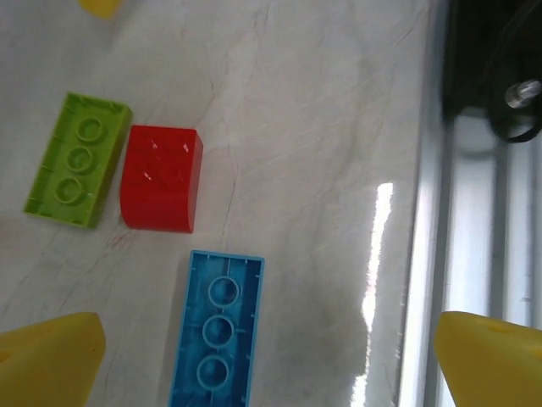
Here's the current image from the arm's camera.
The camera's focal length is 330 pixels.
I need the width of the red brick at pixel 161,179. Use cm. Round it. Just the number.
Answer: 3
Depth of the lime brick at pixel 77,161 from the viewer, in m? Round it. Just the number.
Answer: 0.16
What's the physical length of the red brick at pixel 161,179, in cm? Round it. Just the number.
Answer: 5
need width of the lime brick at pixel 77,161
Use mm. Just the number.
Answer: 33
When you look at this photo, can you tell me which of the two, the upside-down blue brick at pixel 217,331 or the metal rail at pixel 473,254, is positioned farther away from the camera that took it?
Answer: metal rail
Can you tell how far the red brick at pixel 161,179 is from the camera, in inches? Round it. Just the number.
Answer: 6
